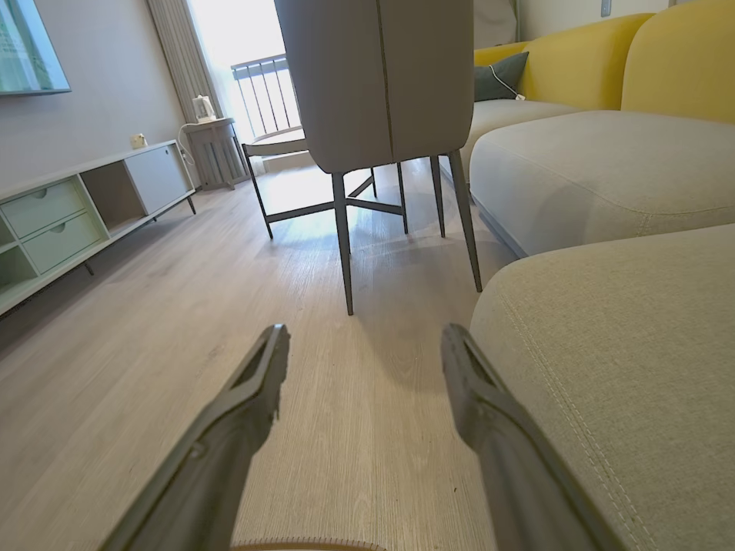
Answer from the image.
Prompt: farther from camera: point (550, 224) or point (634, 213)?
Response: point (550, 224)

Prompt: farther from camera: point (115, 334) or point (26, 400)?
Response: point (115, 334)

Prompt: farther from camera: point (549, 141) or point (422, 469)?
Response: point (549, 141)

